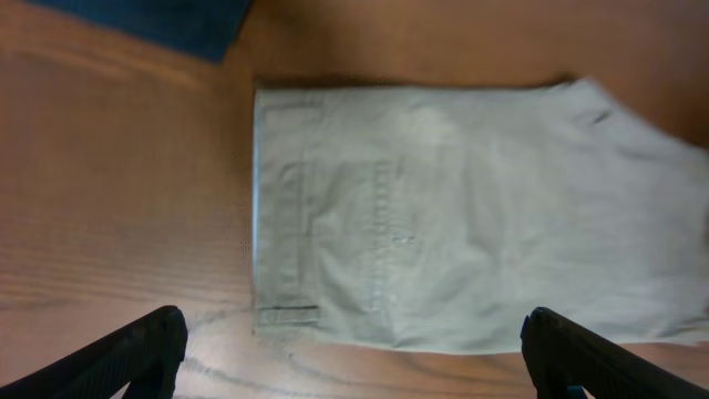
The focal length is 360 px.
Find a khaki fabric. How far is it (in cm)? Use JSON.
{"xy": [463, 206], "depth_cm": 37.3}
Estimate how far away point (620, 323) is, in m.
0.429
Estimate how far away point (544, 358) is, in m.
0.087
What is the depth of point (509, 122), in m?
0.394
